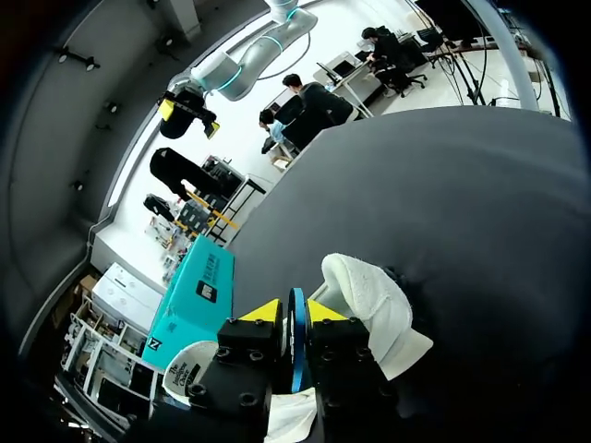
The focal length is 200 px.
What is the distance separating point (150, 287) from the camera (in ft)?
8.30

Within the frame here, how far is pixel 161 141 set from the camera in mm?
2464

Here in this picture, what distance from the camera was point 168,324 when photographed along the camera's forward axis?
30.3 centimetres

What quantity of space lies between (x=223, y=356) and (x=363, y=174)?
38.1 cm

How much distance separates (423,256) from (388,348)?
116 millimetres

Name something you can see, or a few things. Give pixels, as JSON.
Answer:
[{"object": "thin blue insole", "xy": [295, 341]}]

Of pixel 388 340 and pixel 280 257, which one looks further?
pixel 280 257

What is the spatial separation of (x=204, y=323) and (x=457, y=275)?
436mm

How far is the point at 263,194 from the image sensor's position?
3027mm

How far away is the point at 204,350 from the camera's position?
121 mm

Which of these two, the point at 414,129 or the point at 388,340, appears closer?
the point at 388,340

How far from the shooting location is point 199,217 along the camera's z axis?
2.62 m

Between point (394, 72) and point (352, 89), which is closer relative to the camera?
point (394, 72)

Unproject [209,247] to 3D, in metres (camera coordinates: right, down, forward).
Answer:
(-0.290, 0.074, 0.623)

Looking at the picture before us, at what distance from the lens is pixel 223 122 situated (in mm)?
2616

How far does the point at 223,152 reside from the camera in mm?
2789

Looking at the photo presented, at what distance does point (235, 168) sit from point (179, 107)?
2807 millimetres

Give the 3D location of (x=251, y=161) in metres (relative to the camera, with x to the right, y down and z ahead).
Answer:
(-0.673, -1.040, 2.939)
